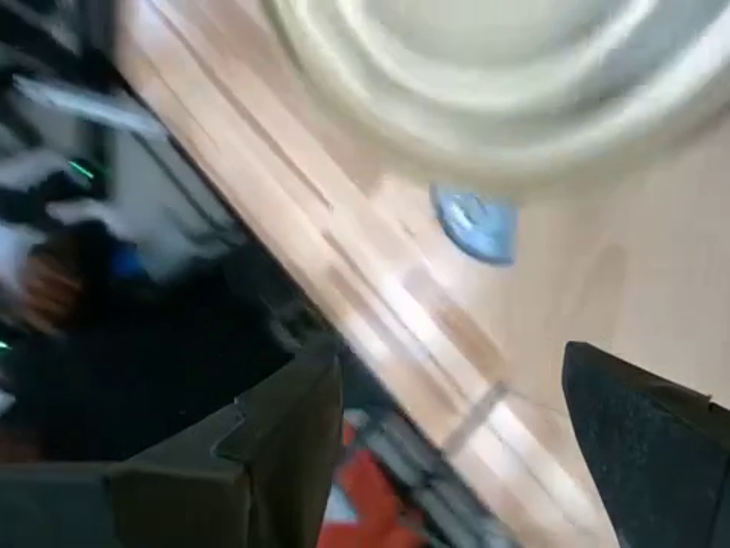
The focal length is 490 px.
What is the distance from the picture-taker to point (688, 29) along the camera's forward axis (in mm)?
201

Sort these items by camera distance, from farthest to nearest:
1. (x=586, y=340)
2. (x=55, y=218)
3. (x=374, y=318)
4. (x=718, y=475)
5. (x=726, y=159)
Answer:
(x=55, y=218), (x=374, y=318), (x=586, y=340), (x=726, y=159), (x=718, y=475)

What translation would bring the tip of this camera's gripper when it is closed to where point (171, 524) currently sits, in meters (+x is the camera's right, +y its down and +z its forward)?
(-0.039, 0.004, -0.060)

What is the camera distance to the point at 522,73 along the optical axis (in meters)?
0.27

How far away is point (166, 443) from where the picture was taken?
6.6 centimetres

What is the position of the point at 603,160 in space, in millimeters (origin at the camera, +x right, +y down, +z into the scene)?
(126, -60, 249)

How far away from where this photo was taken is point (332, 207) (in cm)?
50.0

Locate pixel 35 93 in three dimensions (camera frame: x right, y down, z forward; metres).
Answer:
(-0.384, -0.212, 0.614)

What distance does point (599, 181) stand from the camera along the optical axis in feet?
0.84

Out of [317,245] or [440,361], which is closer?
[440,361]

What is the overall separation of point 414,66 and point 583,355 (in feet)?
1.04

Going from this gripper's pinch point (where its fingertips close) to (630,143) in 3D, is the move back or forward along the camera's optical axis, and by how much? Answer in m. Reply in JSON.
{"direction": "forward", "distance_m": 0.129}

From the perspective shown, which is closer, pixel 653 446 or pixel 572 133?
pixel 653 446

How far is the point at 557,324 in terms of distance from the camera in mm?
312

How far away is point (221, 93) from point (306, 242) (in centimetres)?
18.4

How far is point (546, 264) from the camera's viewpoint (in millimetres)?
300

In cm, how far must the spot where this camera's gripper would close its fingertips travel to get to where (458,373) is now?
37.8

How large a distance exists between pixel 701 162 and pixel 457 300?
0.790 feet

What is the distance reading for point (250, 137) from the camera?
21.50 inches

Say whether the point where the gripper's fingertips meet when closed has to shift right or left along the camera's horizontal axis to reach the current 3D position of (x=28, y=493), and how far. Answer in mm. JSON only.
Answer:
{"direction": "left", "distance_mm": 45}

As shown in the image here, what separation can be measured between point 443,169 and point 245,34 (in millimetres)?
255

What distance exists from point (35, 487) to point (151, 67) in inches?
27.04

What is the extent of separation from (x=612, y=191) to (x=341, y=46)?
256 millimetres

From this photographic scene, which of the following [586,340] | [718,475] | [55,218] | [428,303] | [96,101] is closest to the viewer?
[718,475]

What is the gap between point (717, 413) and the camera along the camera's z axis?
0.07 metres

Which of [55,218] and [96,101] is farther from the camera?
[55,218]

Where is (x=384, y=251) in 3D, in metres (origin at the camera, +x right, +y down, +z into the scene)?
(0.019, -0.021, 0.472)
